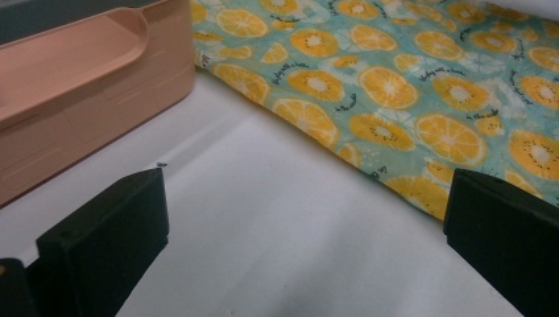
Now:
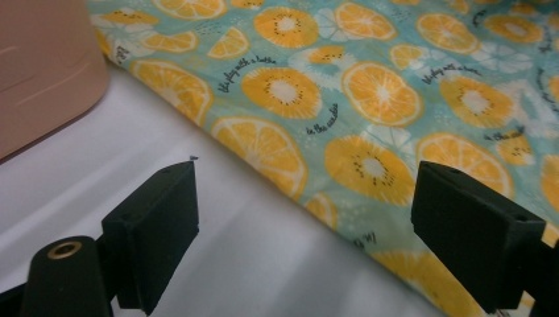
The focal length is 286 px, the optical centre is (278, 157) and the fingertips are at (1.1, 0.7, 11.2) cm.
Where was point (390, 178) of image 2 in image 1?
[395, 137]
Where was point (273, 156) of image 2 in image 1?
[315, 121]
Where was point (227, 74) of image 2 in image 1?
[276, 73]
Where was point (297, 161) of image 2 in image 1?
[331, 125]
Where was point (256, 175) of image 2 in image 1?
[303, 135]
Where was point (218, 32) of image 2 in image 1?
[266, 46]
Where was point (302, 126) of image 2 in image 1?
[332, 106]
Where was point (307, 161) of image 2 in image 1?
[338, 125]
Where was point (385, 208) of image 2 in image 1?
[392, 151]
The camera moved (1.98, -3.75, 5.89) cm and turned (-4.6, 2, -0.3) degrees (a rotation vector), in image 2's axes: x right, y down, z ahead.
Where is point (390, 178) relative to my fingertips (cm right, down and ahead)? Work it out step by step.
Match in image 1: (395, 137)
Lens distortion: small
Without the rotation = (395, 137) rotated by (4.6, -2, 0.3) degrees = (385, 115)
Shift in y = 115 − 178 = -63 px
Pixels from centre = 115 − 157 = -42 px
Depth = (focal length × move down − pixels from centre × move ahead) ÷ shift = (286 × (-3.75) − (-42) × 5.89) ÷ (-63) = (-1072.5 − (-247.38)) ÷ (-63) = -825.12 ÷ (-63) = 13.1 cm
Right of the camera = (x − centre x) × depth ÷ focal length = (390 − 278) × 13.1 ÷ 286 = 5.1 cm
Down from the camera = (y − centre y) × depth ÷ focal length = (178 − 157) × 13.1 ÷ 286 = 1.0 cm
From the fingertips = (right, down, depth) − fingertips = (5.1, 1.0, 13.1) − (1.1, 0.7, 11.2) = (4.0, 0.3, 1.9) cm
Between the fingers? no
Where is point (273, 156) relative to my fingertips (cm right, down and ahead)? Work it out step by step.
Match in image 1: (315, 121)
Lens distortion: small
Without the rotation = (315, 121) rotated by (4.6, -2, 0.3) degrees = (306, 98)
Shift in y = 98 − 156 = -58 px
Pixels from centre = 98 − 157 = -59 px
Depth = (focal length × move down − pixels from centre × move ahead) ÷ shift = (286 × (-3.75) − (-59) × 5.89) ÷ (-58) = (-1072.5 − (-347.51)) ÷ (-58) = -724.99 ÷ (-58) = 12.5 cm
Right of the camera = (x − centre x) × depth ÷ focal length = (273 − 278) × 12.5 ÷ 286 = -0.2 cm
Down from the camera = (y − centre y) × depth ÷ focal length = (156 − 157) × 12.5 ÷ 286 = 0.0 cm
From the fingertips = (right, down, depth) − fingertips = (-0.2, 0.0, 12.5) − (1.1, 0.7, 11.2) = (-1.3, -0.7, 1.3) cm
Between the fingers? maybe
